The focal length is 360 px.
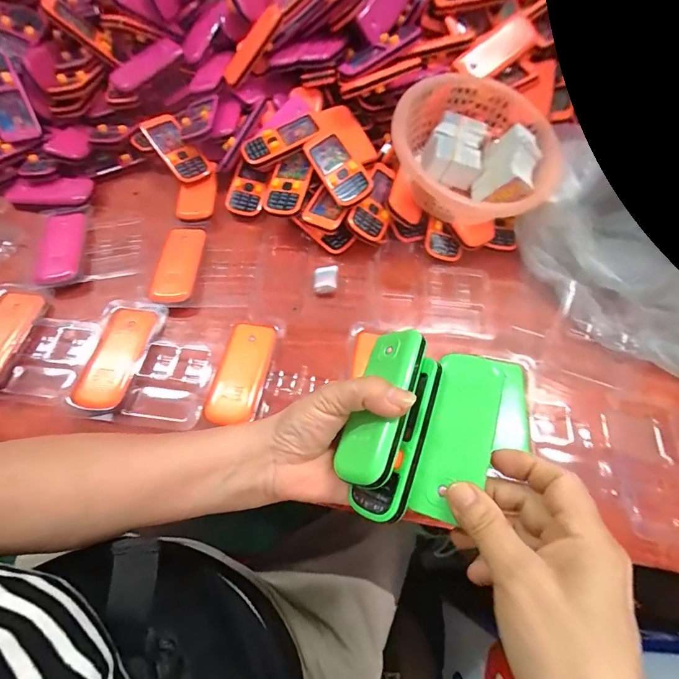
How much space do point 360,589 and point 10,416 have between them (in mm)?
388

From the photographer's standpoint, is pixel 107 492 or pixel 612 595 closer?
pixel 612 595

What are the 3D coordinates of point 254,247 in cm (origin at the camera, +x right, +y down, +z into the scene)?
(-9.8, -10.7, 41.7)

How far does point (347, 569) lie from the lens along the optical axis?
0.41 m

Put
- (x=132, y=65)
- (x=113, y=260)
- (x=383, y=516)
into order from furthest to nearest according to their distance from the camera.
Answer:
(x=132, y=65) → (x=113, y=260) → (x=383, y=516)

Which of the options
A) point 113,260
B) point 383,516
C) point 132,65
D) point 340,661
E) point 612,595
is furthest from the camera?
point 132,65

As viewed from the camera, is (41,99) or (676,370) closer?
(676,370)

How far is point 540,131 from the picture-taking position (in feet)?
1.25

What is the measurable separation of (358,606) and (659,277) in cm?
44.9

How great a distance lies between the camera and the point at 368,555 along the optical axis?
1.339 ft

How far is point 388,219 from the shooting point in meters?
0.40

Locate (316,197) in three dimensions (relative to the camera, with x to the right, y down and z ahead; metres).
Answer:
(-0.026, -0.165, 0.417)

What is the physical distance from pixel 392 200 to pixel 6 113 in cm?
46.8

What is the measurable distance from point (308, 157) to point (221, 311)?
0.659 ft

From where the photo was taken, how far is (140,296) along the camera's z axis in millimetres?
383

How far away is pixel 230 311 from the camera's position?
0.39 m

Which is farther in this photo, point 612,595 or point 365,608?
point 365,608

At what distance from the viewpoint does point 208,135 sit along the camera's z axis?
1.439 feet

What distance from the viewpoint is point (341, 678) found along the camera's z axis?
1.150 ft

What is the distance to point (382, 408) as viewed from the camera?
8.25 inches

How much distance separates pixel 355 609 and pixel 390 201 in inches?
17.17

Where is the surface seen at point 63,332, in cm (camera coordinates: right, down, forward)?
(-27.8, -0.7, 36.3)

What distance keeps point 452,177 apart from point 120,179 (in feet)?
1.37
